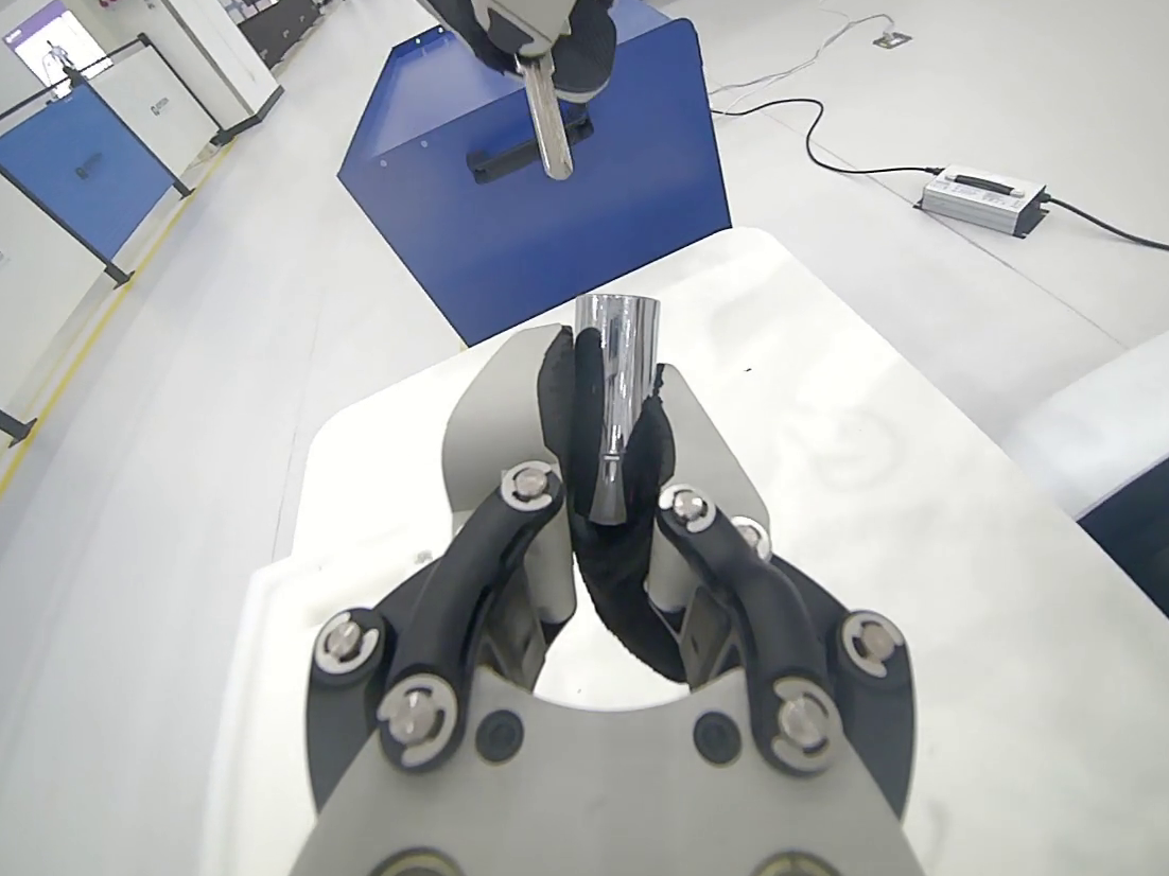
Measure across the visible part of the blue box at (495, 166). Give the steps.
Actual span ~ 40.1 cm
Endpoints: (374, 223), (701, 71)
Apparent span = sqrt((701 - 374)**2 + (223 - 71)**2) = 361 px
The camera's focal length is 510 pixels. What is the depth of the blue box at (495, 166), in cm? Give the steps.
Depth = focal length * actual span / apparent span = 510 * 40.1 / 361 = 56.7 cm
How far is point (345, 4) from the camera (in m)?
5.84
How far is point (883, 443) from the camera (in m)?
0.38
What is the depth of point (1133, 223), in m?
1.16
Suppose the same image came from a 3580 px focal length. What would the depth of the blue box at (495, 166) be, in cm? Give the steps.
Depth = focal length * actual span / apparent span = 3580 * 40.1 / 361 = 397.7 cm
